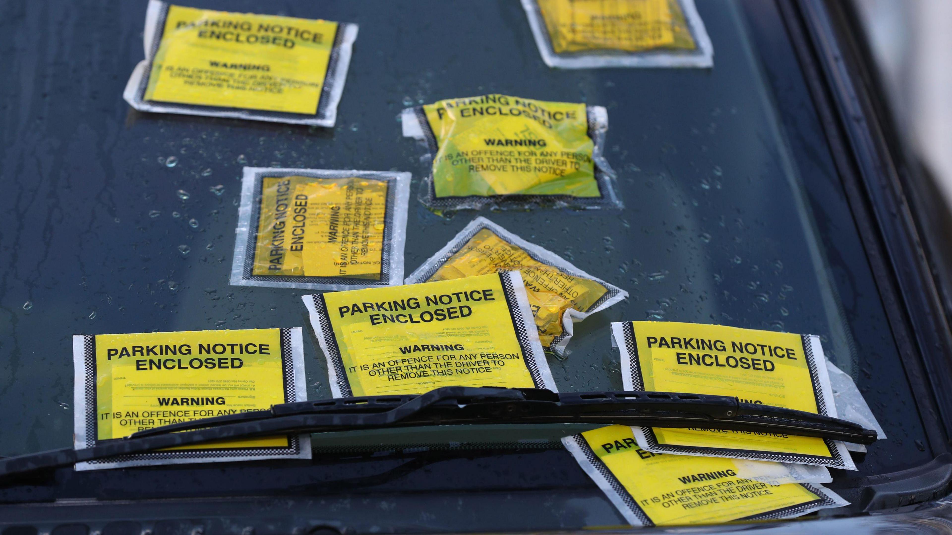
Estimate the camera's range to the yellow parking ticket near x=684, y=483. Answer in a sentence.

The distance from the camera to the yellow parking ticket near x=684, y=483 is 78.5 centimetres.

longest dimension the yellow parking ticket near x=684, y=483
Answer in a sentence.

The estimated length of the yellow parking ticket near x=684, y=483 is 18.0 centimetres.

